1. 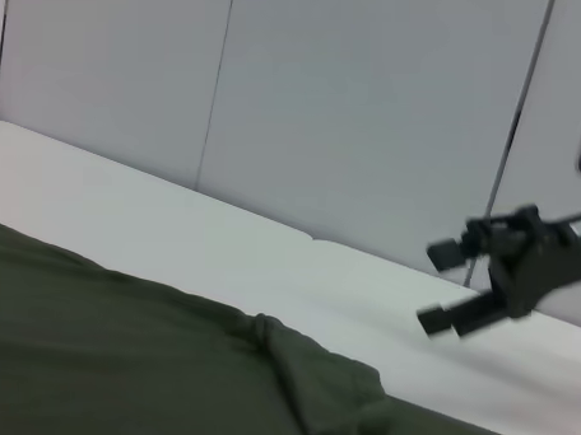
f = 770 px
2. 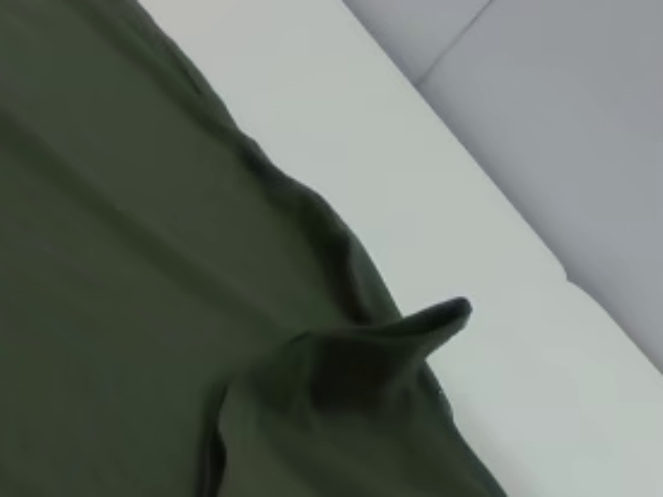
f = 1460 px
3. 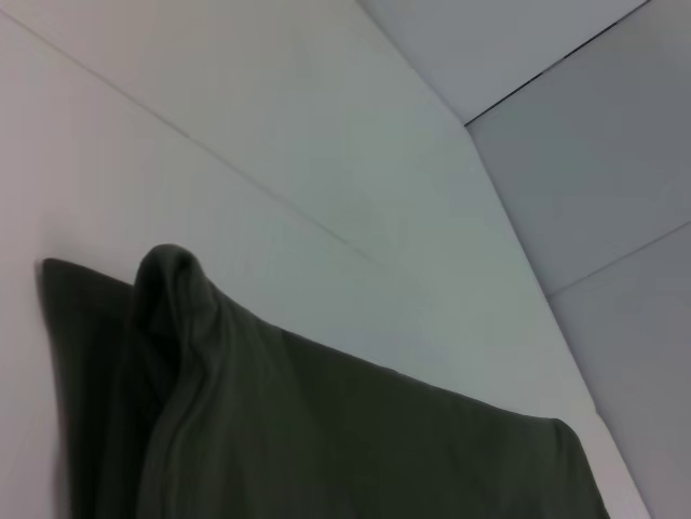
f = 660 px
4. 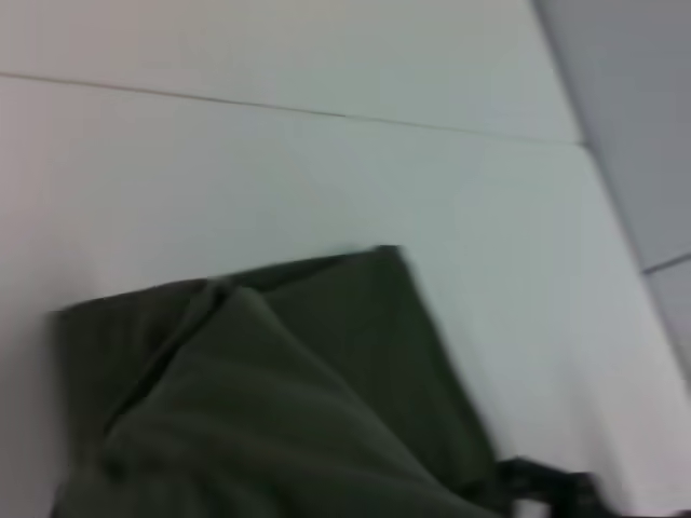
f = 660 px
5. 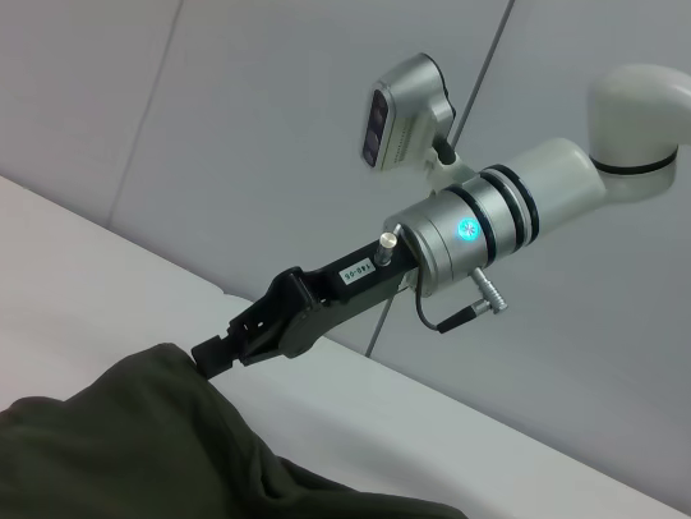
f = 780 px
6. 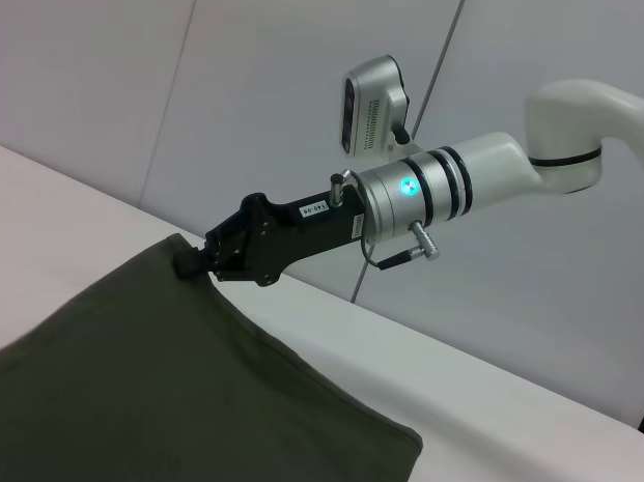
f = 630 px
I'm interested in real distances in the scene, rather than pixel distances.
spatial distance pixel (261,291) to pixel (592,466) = 41.1cm
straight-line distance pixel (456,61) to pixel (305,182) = 25.8cm
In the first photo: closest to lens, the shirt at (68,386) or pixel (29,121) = The shirt at (68,386)
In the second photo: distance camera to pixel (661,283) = 94.7cm
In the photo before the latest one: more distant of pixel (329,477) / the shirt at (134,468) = Pixel (329,477)
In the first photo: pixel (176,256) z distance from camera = 77.3cm
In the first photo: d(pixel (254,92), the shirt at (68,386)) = 57.5cm
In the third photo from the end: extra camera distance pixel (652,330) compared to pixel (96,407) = 47.0cm
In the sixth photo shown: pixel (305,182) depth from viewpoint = 89.7cm
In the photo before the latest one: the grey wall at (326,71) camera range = 88.4cm
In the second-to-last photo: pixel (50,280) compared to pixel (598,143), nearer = Pixel (598,143)
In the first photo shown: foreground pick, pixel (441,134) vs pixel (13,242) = Pixel (13,242)
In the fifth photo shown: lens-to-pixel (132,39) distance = 96.3cm
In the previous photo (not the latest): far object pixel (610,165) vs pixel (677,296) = Pixel (677,296)
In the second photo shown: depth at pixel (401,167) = 87.3cm
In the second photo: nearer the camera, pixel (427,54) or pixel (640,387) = Pixel (640,387)
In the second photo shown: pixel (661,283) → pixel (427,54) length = 24.2cm
